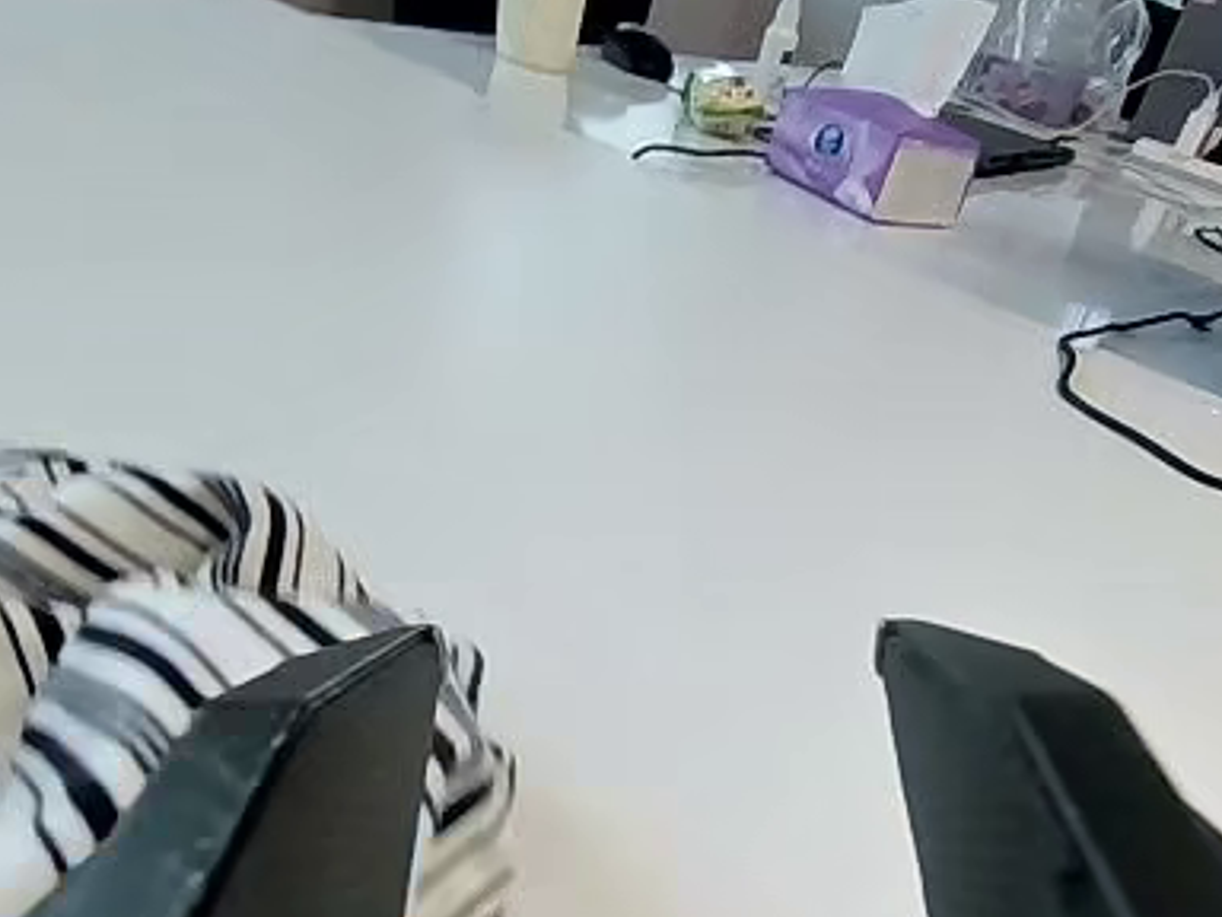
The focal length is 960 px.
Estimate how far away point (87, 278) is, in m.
0.354
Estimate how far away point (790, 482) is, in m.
0.345
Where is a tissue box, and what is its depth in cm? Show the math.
Pixel: (863, 151)
Edges: (784, 111), (961, 197)
Size in pixels = √((961 − 784)² + (197 − 111)²) = 197 px
True size ≈ 14.4 cm
Depth = focal length × true size / size in pixels = 960 × 14.4 / 197 = 70.2 cm
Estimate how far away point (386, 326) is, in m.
0.376
